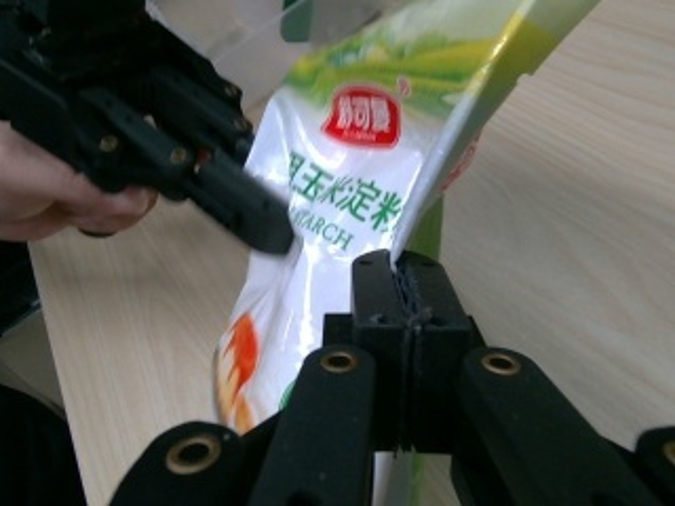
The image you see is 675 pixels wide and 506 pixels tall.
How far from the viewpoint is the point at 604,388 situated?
6.97 inches

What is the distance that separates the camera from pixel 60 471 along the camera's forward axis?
1.066ft

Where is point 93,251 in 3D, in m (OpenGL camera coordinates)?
(-0.172, 0.001, -0.327)

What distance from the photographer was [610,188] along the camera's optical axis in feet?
0.738

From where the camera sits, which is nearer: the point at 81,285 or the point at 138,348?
the point at 138,348

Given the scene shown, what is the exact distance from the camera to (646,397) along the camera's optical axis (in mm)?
171

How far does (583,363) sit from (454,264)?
73 millimetres

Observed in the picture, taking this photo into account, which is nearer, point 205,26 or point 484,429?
point 484,429

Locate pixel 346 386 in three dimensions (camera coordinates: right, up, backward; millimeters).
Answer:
(1, -19, -65)

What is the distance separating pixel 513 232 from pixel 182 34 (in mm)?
358

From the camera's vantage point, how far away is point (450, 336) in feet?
0.239

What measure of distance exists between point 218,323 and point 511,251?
16.0 centimetres

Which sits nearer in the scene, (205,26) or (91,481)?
(91,481)

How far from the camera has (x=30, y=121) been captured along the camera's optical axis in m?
0.169

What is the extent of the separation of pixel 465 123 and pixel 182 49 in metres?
0.159

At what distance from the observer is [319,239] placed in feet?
0.437

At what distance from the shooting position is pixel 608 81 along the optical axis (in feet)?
0.866
